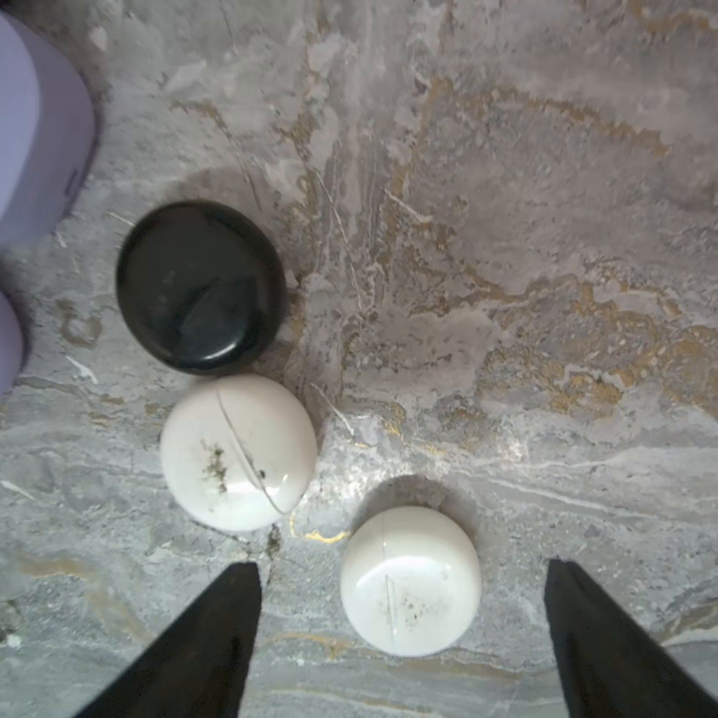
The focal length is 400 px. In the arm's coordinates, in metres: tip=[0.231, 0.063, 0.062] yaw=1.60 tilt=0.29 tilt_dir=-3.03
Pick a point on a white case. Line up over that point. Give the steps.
White case: at (408, 581)
Spot straight below the gripper: (413, 477)
Error right in the image ≈ -0.001 m
Error up in the image ≈ -0.026 m
Image right, in the arm's axes = (cos(yaw), sin(yaw)) = (cos(1.60), sin(1.60)) = (-0.029, 1.000)
Image up, in the arm's axes = (-sin(yaw), cos(yaw)) = (-1.000, -0.029)
Move = error right × image right + error up × image up = -0.001 × (-0.029, 1.000) + (-0.026) × (-1.000, -0.029) = (0.026, 0.000) m
Target = tip + move = (0.231, 0.063) + (0.026, 0.000) = (0.257, 0.063) m
Distance to move = √(0.026² + 0.000²) = 0.026 m
Lined up before moving (within 0.02 m)? 0.026 ≥ 0.02, so no
